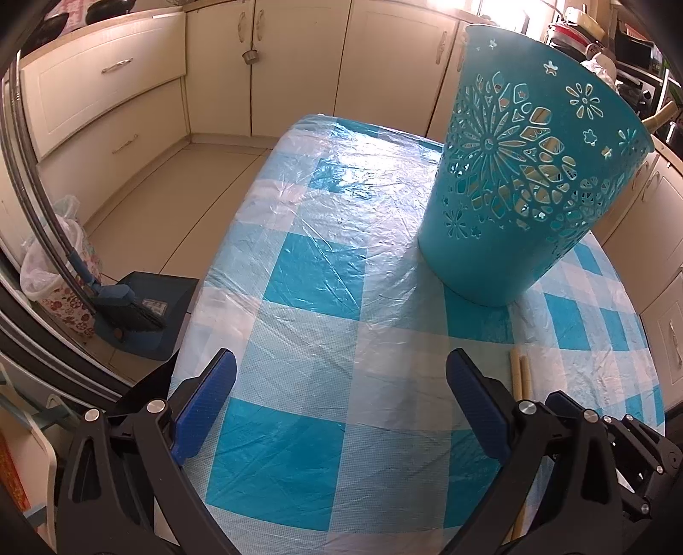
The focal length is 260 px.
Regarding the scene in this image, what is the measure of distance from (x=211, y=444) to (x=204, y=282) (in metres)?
0.092

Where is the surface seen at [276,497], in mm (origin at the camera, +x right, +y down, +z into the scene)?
(-27, 94, 81)

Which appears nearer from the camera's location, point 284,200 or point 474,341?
point 474,341

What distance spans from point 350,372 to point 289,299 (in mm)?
52

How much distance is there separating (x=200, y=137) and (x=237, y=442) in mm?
1391

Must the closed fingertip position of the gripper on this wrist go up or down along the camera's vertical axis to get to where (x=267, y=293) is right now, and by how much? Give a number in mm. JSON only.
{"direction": "up", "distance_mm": 26}

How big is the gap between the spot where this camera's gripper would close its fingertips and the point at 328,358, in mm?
9

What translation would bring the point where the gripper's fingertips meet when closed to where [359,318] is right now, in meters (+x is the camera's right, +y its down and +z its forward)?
(0.011, -0.012, 0.014)

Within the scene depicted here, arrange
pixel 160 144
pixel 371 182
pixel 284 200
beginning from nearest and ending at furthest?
pixel 284 200
pixel 371 182
pixel 160 144

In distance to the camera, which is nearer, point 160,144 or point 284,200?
point 284,200

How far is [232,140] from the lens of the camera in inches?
41.37

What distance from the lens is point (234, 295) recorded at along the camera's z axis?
5.48 inches

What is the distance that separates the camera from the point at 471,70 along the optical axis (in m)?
0.087

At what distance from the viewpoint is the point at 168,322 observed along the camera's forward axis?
0.535m

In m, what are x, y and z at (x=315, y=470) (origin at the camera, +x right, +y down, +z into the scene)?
(-0.010, 0.084, 0.092)

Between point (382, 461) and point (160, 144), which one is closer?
point (382, 461)

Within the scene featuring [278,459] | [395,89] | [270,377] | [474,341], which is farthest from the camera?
[395,89]

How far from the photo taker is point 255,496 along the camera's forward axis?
0.259 ft

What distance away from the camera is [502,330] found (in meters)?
0.152

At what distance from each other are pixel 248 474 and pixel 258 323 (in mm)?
77

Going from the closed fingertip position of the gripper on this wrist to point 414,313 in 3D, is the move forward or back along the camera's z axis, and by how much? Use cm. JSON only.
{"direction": "forward", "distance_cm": 2.1}

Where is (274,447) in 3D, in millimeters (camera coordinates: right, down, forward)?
(-29, 75, 96)

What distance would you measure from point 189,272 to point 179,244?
13.0cm

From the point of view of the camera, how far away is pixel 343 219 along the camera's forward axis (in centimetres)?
19.1

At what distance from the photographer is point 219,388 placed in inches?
3.61

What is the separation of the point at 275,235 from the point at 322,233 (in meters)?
0.033

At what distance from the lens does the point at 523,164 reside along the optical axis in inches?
3.41
